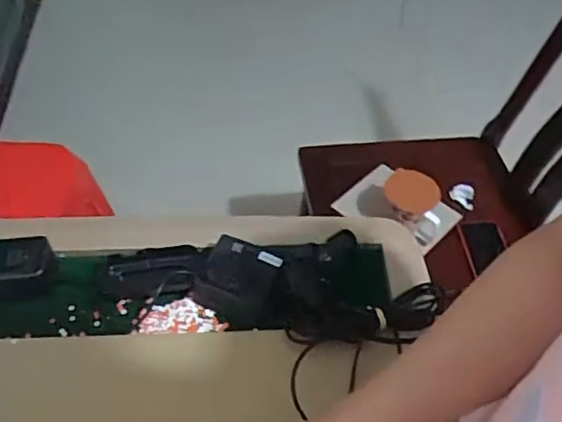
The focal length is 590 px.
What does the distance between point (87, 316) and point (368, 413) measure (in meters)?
0.364

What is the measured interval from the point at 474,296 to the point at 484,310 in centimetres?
1.5

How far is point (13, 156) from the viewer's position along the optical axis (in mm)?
1008

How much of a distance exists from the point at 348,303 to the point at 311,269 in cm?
5.3

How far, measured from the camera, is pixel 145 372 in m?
0.587

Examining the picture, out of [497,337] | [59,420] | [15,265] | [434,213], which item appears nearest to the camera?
[497,337]

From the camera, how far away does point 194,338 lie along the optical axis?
609 millimetres

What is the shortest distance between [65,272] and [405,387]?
1.330 feet

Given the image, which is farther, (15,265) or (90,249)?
(90,249)

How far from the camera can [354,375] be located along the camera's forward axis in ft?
1.886

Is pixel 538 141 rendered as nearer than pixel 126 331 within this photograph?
No

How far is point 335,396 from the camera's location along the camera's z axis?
565 millimetres

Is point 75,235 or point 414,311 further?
point 75,235

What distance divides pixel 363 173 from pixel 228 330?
2.207 ft

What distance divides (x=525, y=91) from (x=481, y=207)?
11.27 inches

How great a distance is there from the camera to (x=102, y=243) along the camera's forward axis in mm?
678

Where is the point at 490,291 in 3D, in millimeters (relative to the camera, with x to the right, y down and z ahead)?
(144, 55, 406)

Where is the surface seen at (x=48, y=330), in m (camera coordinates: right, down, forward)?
(-0.251, 0.128, 0.626)

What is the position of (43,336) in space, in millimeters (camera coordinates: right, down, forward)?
(-249, 132, 607)

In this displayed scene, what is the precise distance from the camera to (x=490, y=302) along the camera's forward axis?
401mm

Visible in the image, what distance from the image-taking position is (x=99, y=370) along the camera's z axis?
58.5 centimetres

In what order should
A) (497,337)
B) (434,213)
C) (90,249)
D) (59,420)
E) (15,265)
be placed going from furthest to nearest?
1. (434,213)
2. (90,249)
3. (15,265)
4. (59,420)
5. (497,337)

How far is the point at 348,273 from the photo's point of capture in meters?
0.645
